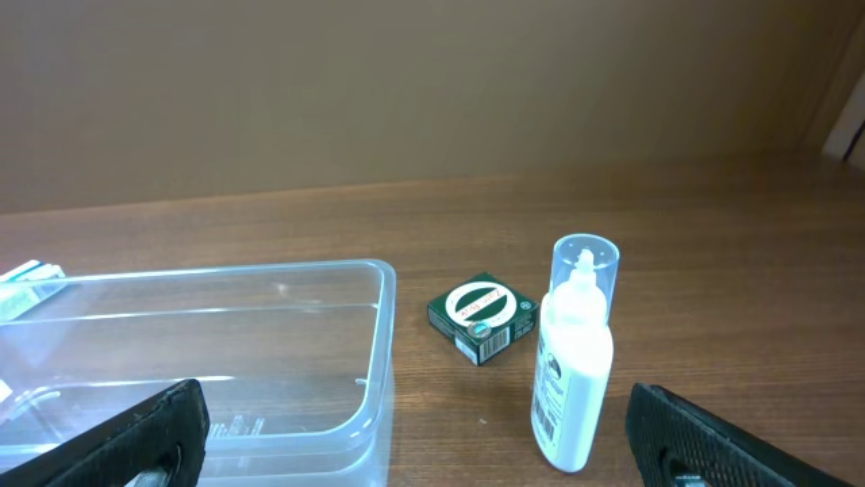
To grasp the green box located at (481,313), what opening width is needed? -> Just about 6.7 cm.
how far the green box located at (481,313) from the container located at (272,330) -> About 18.4 cm apart.
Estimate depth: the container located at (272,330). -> Depth: 38.2 cm.
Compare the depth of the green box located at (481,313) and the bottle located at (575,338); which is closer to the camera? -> The bottle is closer.
